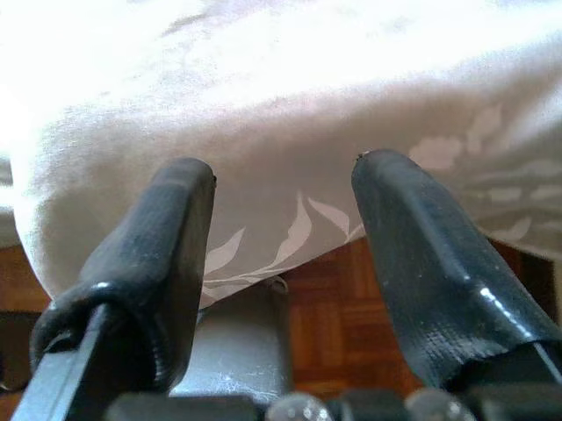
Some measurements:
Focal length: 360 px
- Can you measure point (412, 344) to point (438, 196) in cm? No need to be exact.
= 3
- Can you measure point (205, 134) to point (402, 168) in cm? No need to be exact.
= 7
- Can you measure point (198, 140) to point (396, 317) in cm? No need to be exact.
= 9
- How far off is point (396, 317) from whoever took this picture in cm? No need to be exact.
= 7
